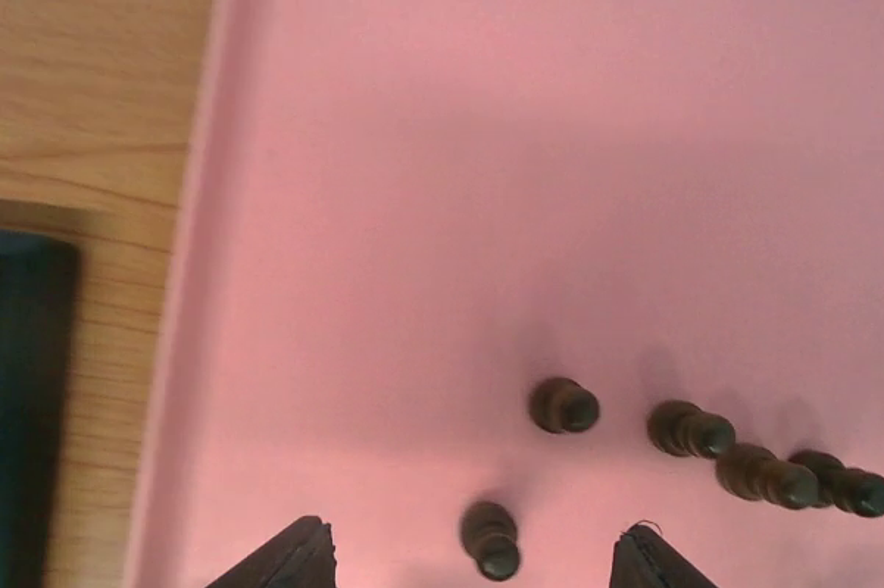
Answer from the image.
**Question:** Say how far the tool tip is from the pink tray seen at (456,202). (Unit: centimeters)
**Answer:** 9.9 cm away.

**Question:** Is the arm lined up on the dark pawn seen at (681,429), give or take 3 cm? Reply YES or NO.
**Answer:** NO

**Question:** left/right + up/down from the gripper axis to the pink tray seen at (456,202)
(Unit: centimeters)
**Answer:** You'd move 0.7 cm to the left and 4.0 cm up.

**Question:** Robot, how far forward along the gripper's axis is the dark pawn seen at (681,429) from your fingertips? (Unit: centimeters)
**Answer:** I'd say 5.3 cm.

